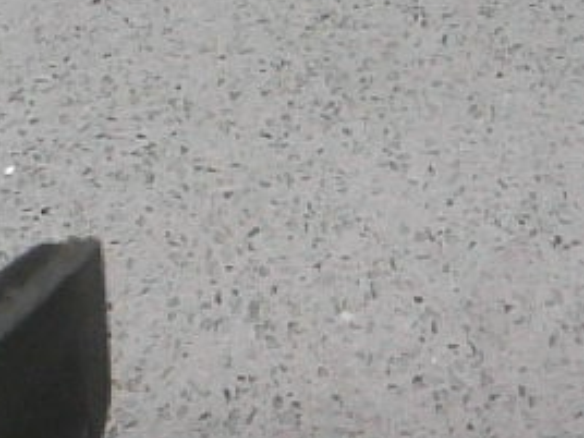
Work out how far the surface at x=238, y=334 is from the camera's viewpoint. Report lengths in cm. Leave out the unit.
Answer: 26.6
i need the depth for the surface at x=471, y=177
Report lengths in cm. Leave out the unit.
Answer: 28.2
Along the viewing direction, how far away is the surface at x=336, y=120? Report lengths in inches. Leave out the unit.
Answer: 11.5
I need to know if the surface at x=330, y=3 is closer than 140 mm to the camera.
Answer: No
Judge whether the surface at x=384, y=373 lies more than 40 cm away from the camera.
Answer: No
